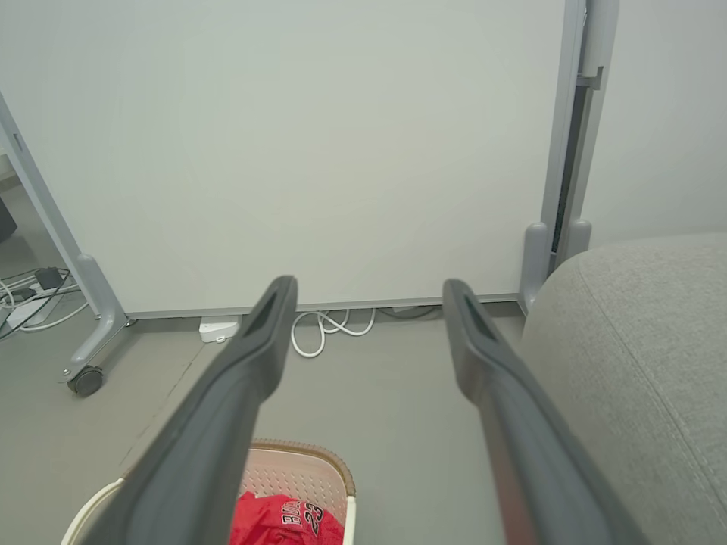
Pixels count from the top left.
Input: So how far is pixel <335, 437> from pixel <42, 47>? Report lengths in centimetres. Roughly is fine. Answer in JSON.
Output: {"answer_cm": 82}
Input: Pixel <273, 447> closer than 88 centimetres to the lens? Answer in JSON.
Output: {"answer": true}
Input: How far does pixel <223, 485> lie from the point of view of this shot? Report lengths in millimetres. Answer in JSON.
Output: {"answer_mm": 64}
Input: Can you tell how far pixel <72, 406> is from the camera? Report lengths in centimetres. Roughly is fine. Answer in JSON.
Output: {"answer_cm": 77}
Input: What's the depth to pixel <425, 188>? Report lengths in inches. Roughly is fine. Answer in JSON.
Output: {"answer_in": 26}
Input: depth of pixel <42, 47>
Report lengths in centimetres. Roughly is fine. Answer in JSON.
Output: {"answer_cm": 60}
